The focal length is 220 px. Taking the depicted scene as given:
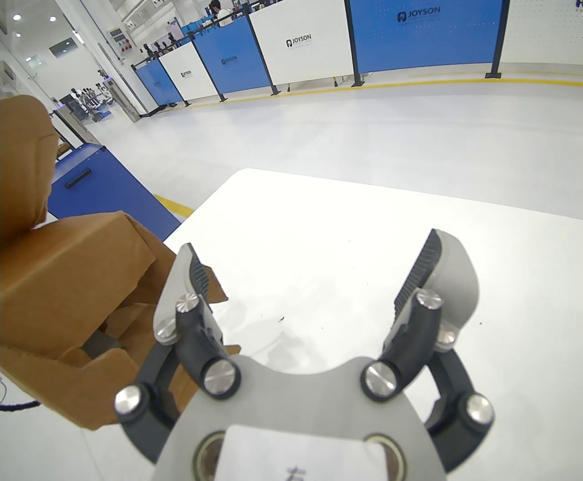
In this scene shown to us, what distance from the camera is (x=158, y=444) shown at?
0.170 ft

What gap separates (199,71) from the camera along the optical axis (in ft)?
12.87

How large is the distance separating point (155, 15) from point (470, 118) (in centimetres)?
603.6

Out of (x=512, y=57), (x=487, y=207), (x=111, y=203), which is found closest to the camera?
(x=487, y=207)

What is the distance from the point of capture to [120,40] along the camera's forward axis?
4130mm

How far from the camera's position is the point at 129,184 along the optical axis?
1226mm

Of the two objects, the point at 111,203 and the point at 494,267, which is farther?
the point at 111,203

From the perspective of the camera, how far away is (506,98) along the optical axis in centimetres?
174.1

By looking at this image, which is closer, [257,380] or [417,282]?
[257,380]

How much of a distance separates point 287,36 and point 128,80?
407.5 cm

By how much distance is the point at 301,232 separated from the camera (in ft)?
1.72

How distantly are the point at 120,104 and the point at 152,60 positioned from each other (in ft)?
4.14

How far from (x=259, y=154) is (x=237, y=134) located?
2.835 ft

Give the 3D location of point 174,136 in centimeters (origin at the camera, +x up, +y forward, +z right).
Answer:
(166.2, 369.2, -215.3)

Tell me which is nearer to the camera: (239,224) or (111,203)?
(239,224)

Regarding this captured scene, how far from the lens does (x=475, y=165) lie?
1.38 m

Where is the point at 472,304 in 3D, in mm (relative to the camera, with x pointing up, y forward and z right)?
(-26, 75, 62)

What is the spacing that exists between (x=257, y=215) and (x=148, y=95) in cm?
631.0

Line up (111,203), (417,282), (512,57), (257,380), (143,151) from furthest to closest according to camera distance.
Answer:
(143,151) > (512,57) > (111,203) > (417,282) > (257,380)

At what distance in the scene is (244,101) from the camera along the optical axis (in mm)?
3866

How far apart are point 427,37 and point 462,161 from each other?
161.2cm

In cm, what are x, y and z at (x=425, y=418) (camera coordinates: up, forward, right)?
(-23.5, 25.8, 15.9)

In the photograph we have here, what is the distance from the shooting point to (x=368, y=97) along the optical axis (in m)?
2.49
